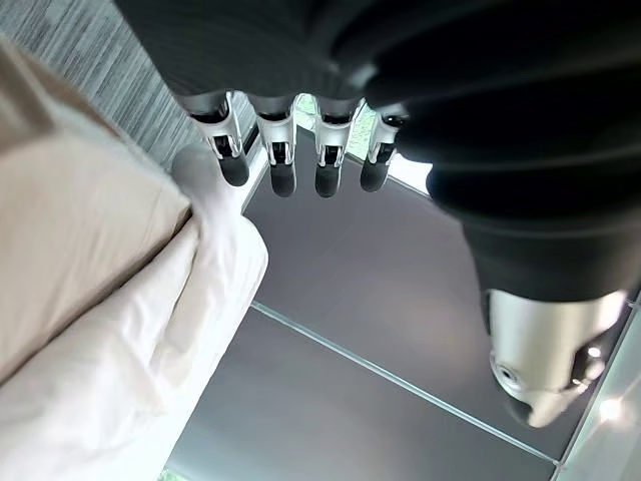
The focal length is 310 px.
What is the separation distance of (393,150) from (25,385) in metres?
0.435

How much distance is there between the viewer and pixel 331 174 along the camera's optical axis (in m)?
0.175

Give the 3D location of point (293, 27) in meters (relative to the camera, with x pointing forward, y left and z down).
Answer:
(0.056, 0.006, -0.041)

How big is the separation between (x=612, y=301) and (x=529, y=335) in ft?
0.074

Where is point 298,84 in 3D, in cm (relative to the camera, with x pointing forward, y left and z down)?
(7.0, 0.6, -3.9)

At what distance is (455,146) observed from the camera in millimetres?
62

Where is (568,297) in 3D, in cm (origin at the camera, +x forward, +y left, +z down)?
(7.6, -5.8, 0.9)

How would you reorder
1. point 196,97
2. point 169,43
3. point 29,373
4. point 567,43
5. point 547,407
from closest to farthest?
point 567,43, point 169,43, point 196,97, point 547,407, point 29,373

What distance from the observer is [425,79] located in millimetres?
56

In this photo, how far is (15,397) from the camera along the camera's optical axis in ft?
1.051

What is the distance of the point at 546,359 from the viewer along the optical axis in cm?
9.4

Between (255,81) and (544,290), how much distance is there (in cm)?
8.5

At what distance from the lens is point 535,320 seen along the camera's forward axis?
3.41 inches

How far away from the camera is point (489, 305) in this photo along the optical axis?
9.9 centimetres

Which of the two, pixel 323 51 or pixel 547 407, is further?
pixel 547 407

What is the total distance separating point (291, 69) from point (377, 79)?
0.019 meters

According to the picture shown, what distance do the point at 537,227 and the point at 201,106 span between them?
0.327ft

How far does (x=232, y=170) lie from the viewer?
0.162 meters

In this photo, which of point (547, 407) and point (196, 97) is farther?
point (547, 407)

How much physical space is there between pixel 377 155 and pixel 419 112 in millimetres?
100

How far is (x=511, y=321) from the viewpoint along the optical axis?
0.305 ft

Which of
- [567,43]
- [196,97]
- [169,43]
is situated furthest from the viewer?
[196,97]

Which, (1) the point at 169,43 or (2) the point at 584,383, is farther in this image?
(2) the point at 584,383
